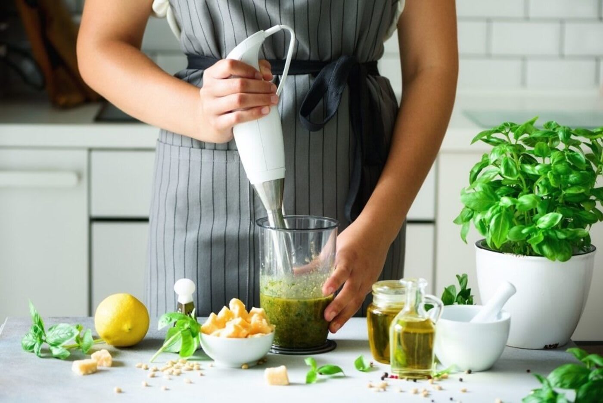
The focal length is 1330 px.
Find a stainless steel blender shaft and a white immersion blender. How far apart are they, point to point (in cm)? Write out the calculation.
Stainless steel blender shaft: pixel (276, 220), depth ≈ 169.5 cm
White immersion blender: pixel (266, 142), depth ≈ 166.9 cm
Offset across the image ≈ 9.9 cm
Depth offset = 169.5 - 166.9 = 2.6 cm
Distance = sqrt(offset across the image^2 + depth offset^2) = sqrt(9.9^2 + 2.6^2) = 10.2 cm
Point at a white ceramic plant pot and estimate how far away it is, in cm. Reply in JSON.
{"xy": [538, 294], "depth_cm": 166.1}
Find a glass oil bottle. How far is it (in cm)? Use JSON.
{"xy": [414, 332], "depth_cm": 154.6}
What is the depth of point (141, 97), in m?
1.896
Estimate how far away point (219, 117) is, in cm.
170.6
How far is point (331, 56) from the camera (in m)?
1.935
